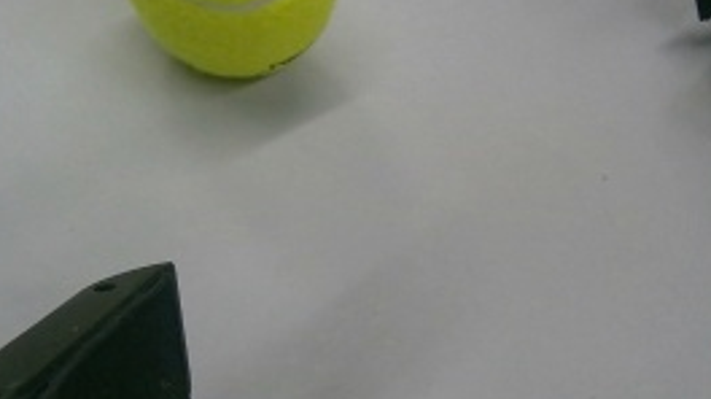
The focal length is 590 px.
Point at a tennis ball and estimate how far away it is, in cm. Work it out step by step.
Location: (232, 6)
Edges: (138, 14), (329, 14)
Span in pixels = 329 - 138 = 191 px
Actual span ~ 5.6 cm
Depth = focal length * actual span / span in pixels = 590 * 5.6 / 191 = 17.3 cm
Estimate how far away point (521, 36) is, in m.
0.268
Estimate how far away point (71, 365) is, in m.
0.065
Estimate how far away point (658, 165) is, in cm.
25.5
